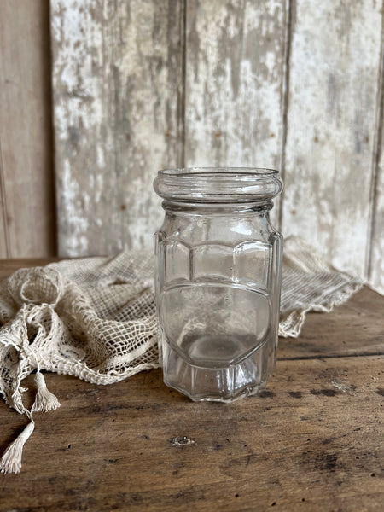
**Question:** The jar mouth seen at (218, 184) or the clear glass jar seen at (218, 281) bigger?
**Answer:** clear glass jar

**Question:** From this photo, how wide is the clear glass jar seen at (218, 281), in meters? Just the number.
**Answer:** 0.085

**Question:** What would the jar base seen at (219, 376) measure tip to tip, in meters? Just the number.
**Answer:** 0.073

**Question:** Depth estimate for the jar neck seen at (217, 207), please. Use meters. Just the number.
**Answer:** 0.505

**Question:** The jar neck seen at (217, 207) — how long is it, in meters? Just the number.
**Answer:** 0.072

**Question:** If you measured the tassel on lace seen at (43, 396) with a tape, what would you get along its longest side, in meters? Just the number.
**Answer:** 0.027

